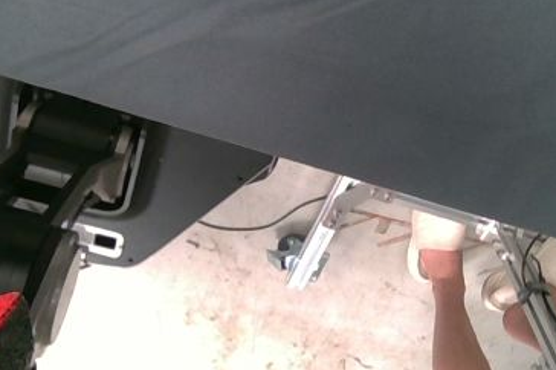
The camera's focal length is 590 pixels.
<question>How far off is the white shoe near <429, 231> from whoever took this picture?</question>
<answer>132.0 cm.</answer>
